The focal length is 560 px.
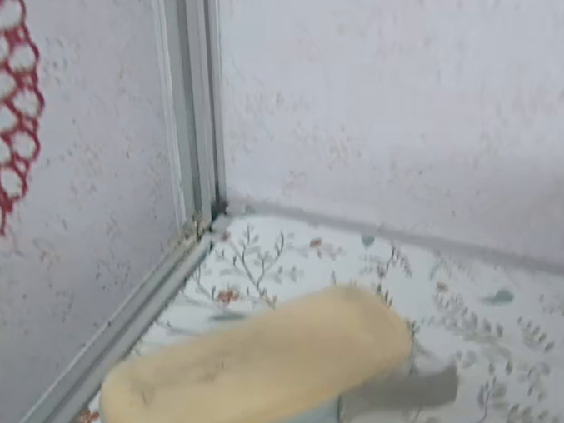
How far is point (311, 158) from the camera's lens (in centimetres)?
50.9

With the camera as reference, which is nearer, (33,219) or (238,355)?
(238,355)

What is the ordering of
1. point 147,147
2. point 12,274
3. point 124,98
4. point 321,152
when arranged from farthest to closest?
point 321,152 → point 147,147 → point 124,98 → point 12,274

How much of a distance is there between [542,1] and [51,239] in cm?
35.3

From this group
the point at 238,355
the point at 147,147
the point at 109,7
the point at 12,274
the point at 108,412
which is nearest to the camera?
the point at 108,412

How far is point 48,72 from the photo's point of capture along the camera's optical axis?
352 millimetres

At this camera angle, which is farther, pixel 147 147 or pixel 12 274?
pixel 147 147

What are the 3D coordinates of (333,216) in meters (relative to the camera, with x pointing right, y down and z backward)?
(0.044, 0.007, -0.522)

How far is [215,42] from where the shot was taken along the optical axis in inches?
18.94

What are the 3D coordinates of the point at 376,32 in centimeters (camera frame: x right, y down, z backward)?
(6.7, -11.8, -44.5)

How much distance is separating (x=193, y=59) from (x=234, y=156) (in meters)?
0.094

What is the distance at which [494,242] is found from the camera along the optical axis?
0.479 metres

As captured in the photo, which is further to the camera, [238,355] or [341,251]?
[341,251]

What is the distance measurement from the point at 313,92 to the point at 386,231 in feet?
0.406

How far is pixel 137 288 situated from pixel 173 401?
0.743ft

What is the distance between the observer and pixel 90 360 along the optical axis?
0.404m

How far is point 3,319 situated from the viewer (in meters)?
0.339

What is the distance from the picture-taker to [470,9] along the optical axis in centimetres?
41.8

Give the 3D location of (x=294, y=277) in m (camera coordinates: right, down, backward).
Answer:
(0.007, 0.049, -0.420)

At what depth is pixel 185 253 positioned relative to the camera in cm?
49.1

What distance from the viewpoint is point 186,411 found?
260 mm

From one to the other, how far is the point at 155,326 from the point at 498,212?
286 millimetres

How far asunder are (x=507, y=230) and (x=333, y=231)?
0.141 m
